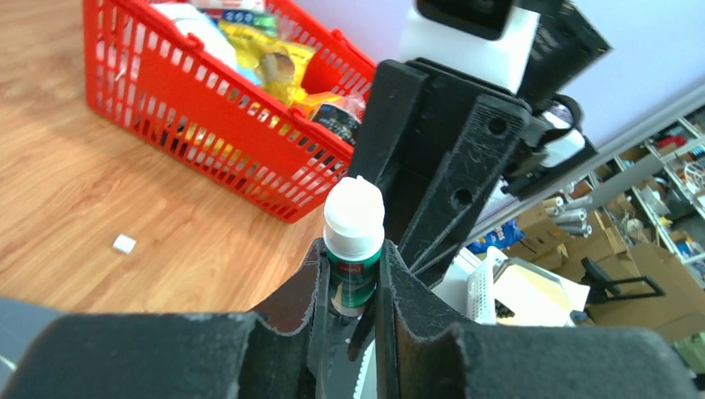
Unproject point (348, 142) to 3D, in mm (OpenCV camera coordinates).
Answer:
(-17, -98, 586)

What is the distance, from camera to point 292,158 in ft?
1.791

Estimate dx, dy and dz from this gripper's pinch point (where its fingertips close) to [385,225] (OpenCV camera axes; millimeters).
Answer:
(16, -4, 56)

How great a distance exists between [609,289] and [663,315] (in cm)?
39.9

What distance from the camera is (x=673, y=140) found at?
14.694ft

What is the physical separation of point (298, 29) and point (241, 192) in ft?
1.088

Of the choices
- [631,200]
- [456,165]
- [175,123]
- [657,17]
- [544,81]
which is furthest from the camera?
[631,200]

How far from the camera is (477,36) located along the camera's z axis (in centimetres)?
16.0

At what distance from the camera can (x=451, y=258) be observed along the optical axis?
18.6 centimetres

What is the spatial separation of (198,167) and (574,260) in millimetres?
2970

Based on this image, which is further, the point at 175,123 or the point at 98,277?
the point at 175,123

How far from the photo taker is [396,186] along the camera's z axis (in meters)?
0.192

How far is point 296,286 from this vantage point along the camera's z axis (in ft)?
0.306

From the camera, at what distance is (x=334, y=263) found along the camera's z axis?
0.114m

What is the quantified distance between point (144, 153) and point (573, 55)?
0.604 meters

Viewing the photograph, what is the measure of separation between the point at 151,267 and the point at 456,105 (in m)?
0.484

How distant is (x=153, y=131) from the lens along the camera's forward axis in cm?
56.5

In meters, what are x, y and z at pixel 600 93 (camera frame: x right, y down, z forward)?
(0.468, -0.212, 0.690)

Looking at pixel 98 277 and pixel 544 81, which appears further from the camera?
pixel 98 277

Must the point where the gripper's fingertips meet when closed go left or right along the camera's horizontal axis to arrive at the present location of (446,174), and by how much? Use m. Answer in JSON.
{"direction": "right", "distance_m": 0.039}

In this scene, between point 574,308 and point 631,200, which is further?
point 631,200

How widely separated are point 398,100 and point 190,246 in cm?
48.4

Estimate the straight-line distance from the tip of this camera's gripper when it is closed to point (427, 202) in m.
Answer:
0.036

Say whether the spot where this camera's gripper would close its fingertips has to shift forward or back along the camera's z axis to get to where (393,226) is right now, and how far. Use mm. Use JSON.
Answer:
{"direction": "forward", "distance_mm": 55}

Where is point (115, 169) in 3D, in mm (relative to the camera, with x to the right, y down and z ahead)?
(-366, -51, 535)

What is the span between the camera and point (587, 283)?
8.357 feet

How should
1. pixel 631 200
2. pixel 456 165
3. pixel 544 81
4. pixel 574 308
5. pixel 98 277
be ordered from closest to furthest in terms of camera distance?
1. pixel 456 165
2. pixel 544 81
3. pixel 98 277
4. pixel 574 308
5. pixel 631 200
